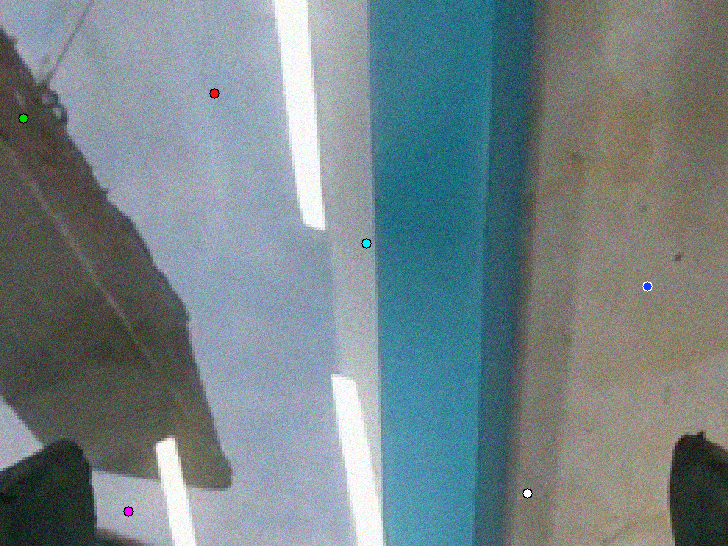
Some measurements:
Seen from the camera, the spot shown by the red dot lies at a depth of 18.9 cm.
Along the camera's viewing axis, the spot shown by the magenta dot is 25.9 cm out.
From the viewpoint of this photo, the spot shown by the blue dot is 17.0 cm away.
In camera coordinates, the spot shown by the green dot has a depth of 21.1 cm.
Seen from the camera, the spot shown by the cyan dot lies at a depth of 18.7 cm.
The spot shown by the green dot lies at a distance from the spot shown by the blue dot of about 13.4 cm.
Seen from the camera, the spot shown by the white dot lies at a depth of 20.7 cm.
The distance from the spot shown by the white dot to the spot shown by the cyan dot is 6.7 cm.
